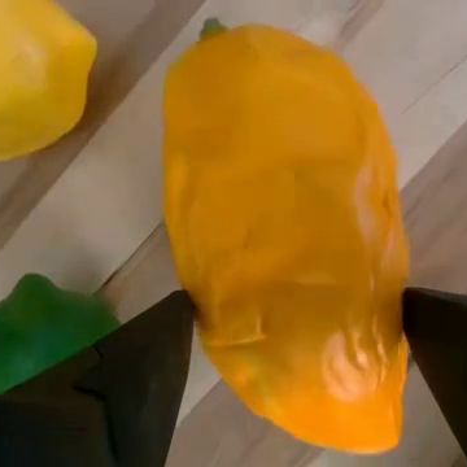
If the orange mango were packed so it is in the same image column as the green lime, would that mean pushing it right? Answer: no
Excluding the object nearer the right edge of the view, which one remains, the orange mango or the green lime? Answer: the green lime
